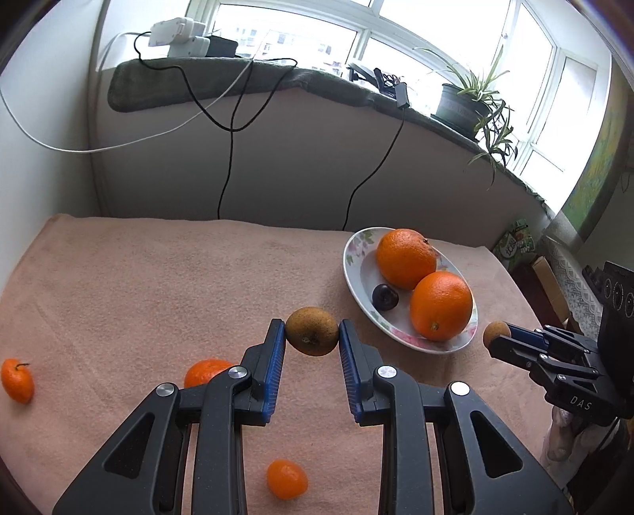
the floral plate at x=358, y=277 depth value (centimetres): 24
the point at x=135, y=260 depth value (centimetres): 20
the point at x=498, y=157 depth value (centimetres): 47
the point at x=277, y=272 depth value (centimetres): 24
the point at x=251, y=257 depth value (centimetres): 25
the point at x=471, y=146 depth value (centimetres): 42
